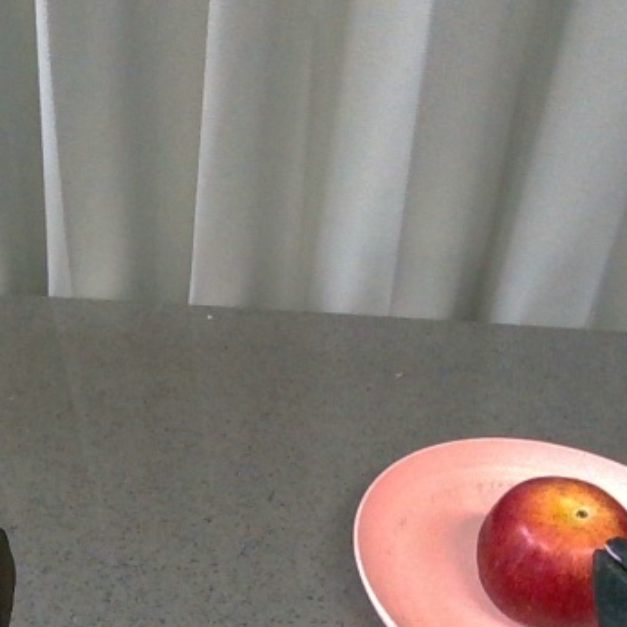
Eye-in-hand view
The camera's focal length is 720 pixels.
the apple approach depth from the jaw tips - 19 centimeters
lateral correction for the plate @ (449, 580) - right
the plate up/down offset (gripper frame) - 22 centimeters down
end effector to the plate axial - 23 centimeters
